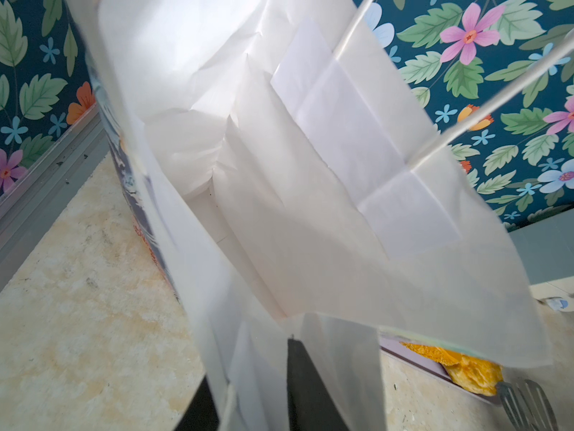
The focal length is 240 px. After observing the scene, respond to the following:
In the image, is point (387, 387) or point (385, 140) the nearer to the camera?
point (385, 140)

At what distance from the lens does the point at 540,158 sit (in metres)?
0.500

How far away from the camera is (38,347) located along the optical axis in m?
0.203

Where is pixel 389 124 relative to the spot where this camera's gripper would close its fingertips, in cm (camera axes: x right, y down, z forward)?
(5.4, -8.9, 1.9)

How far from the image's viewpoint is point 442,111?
457 millimetres

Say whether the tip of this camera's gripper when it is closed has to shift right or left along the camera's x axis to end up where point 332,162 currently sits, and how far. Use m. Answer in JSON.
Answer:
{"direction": "right", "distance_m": 0.033}

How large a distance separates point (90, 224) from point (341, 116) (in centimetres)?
30.3

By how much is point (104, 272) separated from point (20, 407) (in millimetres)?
119

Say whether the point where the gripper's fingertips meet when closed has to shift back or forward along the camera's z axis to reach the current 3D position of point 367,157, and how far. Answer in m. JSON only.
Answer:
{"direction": "forward", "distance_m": 0.029}

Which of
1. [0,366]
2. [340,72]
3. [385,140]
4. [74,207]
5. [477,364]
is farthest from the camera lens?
[477,364]

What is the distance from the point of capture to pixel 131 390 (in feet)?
0.722

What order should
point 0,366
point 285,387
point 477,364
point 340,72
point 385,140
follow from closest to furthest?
1. point 285,387
2. point 385,140
3. point 340,72
4. point 0,366
5. point 477,364

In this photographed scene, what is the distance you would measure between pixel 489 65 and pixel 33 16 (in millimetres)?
610

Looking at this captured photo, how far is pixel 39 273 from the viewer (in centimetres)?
22.5

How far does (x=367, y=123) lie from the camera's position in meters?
0.117

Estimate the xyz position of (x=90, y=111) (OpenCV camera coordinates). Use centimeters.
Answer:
(-32.1, -15.9, 36.3)

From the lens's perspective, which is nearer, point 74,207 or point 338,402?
point 338,402

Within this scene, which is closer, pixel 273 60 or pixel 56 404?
pixel 273 60

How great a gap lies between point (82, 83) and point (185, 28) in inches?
14.32

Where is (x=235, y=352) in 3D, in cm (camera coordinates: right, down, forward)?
(-1.7, 4.0, 7.4)

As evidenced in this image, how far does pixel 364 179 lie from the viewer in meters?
0.128

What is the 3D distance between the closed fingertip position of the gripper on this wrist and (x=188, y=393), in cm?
21.3

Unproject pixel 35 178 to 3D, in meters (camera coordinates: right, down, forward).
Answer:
(-0.335, -0.046, 0.288)

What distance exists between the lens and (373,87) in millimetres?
113

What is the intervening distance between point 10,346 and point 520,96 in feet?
2.380

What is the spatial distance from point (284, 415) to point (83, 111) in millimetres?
479

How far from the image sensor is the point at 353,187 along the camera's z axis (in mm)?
133
